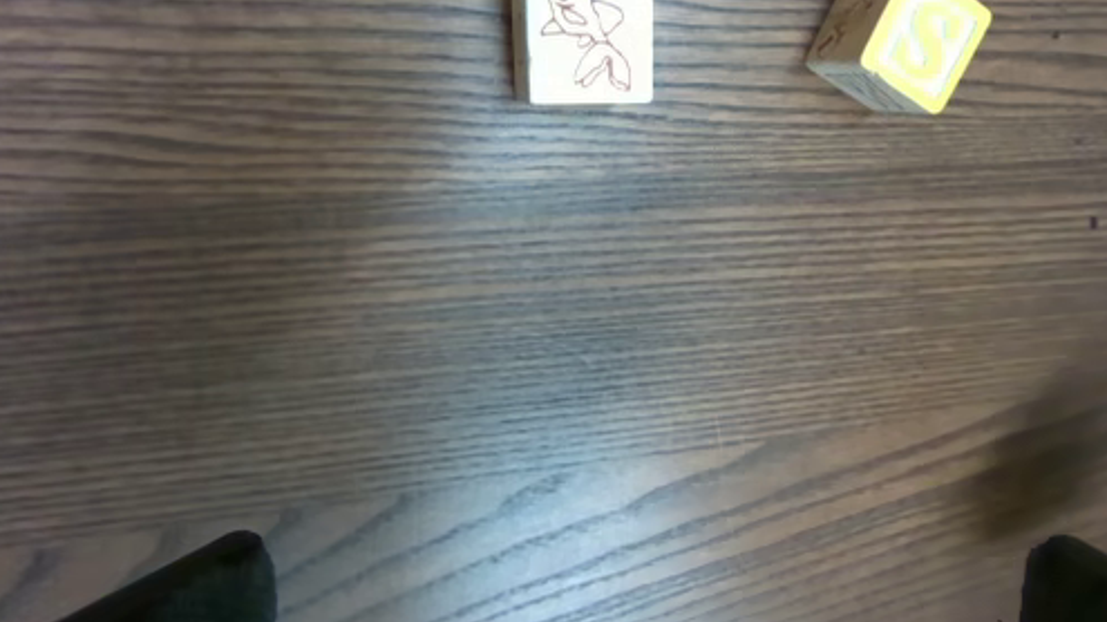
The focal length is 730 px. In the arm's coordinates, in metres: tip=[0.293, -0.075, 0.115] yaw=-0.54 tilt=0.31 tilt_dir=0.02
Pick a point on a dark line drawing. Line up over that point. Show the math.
Dark line drawing: pixel (584, 21)
Going straight down, the gripper lands at: (523, 311)
Gap right in the picture ≈ 0.013 m
Gap up in the picture ≈ 0.076 m
Picture right, in the arm's axes = (cos(yaw), sin(yaw)) = (cos(-0.54), sin(-0.54)) = (0.858, -0.514)
Picture up, in the arm's axes = (-sin(yaw), cos(yaw)) = (0.514, 0.858)
Move = gap right * picture right + gap up * picture up = 0.013 * (0.858, -0.514) + 0.076 * (0.514, 0.858) = (0.050, 0.059) m
New position = tip + move = (0.293, -0.075) + (0.050, 0.059) = (0.343, -0.016) m
Length of the move = sqrt(0.050^2 + 0.059^2) = 0.077 m
Lined up before moving (within 0.02 m)? 0.077 >= 0.02, so no
